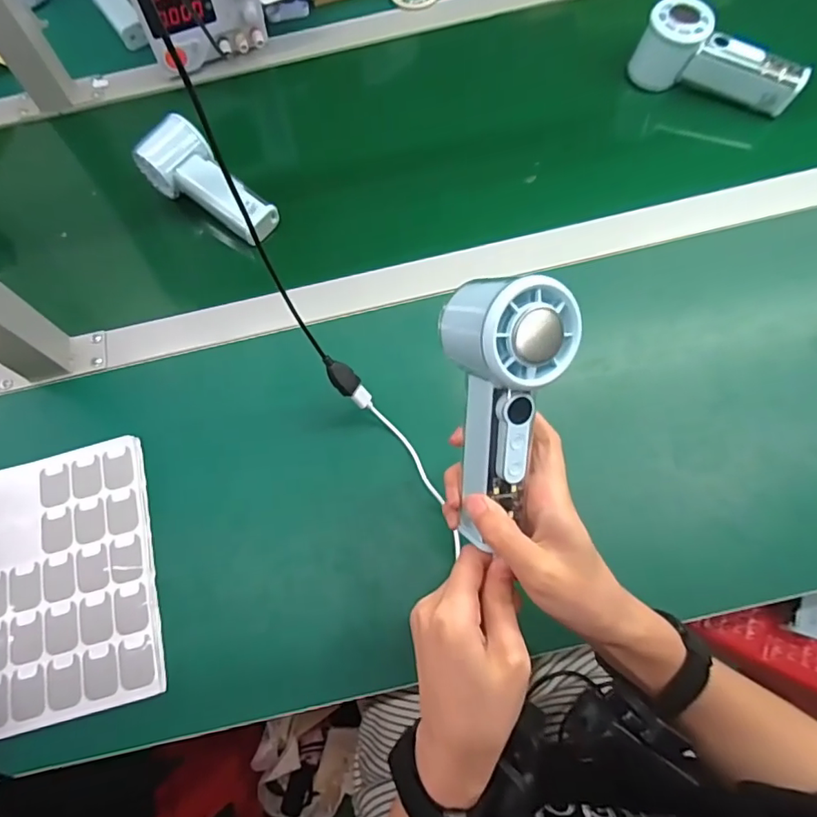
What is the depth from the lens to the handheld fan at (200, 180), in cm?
50.2
